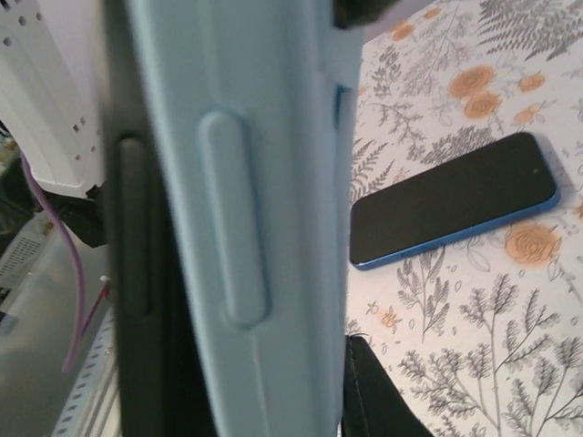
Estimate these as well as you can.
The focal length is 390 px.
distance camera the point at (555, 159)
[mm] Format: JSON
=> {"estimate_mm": 244}
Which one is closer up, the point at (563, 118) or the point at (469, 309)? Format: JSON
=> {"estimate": "point at (469, 309)"}
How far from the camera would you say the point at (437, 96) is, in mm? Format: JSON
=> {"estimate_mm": 361}
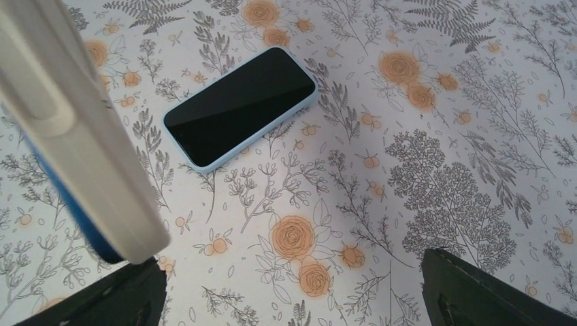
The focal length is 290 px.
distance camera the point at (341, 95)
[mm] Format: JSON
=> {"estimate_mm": 312}
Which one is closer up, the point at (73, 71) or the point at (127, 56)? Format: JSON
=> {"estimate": "point at (73, 71)"}
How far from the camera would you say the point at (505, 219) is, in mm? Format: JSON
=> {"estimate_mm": 277}
